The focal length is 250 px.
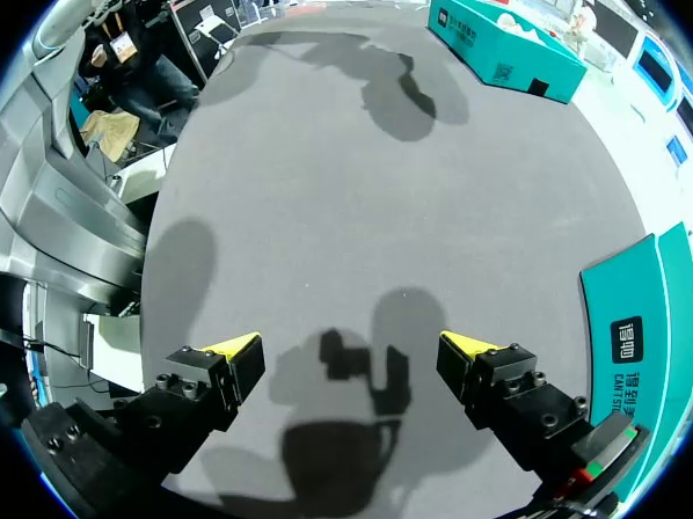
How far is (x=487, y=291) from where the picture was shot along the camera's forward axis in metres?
0.234

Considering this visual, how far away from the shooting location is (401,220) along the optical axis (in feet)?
0.873

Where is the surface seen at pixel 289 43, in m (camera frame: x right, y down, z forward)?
(-0.156, -0.568, 0.448)

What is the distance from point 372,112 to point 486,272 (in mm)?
278

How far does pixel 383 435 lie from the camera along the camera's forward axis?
0.198 m

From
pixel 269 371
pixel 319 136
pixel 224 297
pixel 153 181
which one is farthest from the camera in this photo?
pixel 153 181

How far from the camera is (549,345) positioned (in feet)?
0.667

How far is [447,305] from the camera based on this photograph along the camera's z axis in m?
0.234

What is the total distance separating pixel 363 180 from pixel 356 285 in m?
0.128

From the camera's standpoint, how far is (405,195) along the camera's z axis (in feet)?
0.905

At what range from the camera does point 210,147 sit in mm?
332

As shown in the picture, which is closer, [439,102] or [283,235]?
[283,235]

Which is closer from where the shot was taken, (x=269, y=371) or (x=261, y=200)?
(x=269, y=371)

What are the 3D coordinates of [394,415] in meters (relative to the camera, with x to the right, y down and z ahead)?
(0.046, 0.154, 0.204)

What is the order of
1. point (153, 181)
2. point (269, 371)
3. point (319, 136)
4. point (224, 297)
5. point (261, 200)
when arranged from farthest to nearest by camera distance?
point (153, 181), point (319, 136), point (261, 200), point (224, 297), point (269, 371)

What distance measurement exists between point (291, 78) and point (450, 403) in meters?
0.573

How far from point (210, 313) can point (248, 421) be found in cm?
13.0

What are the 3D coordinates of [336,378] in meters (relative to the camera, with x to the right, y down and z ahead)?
(-0.010, 0.116, 0.220)

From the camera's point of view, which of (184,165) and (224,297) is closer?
(224,297)

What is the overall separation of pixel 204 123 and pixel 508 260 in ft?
1.775

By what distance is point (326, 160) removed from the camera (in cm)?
30.0

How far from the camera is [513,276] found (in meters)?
0.235

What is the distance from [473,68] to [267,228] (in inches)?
20.83
